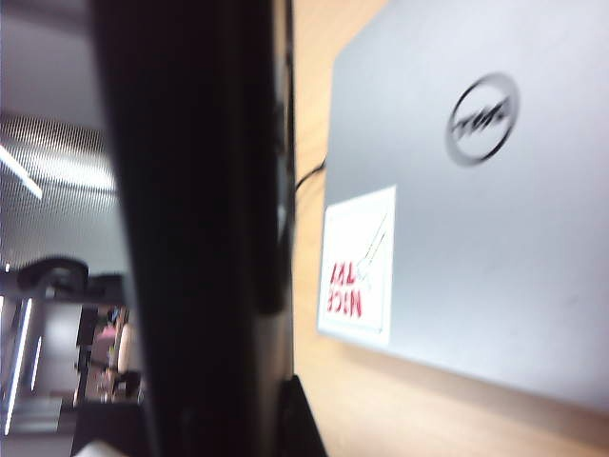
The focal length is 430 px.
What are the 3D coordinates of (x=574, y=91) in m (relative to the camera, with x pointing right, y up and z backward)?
(0.095, 0.048, -0.156)

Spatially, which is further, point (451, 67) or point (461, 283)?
point (451, 67)

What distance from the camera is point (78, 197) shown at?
159.66 inches

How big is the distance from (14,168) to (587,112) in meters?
4.602

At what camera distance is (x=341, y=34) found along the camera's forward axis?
0.409 metres

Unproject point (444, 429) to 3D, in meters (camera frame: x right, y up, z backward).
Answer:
(0.067, -0.101, -0.217)

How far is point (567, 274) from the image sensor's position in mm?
149

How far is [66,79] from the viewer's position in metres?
3.700

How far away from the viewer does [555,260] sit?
154mm

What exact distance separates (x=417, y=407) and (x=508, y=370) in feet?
0.285

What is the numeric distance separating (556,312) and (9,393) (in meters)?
4.813

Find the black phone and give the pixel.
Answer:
(200,228)

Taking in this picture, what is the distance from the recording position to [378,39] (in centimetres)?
29.5

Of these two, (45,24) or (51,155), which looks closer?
(45,24)

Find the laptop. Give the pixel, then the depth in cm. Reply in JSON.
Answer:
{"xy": [475, 238], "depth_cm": 18.9}

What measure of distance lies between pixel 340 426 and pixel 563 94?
253mm

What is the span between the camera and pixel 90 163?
4086 mm

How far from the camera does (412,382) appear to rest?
245 millimetres

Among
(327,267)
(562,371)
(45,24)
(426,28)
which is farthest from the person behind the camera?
(45,24)
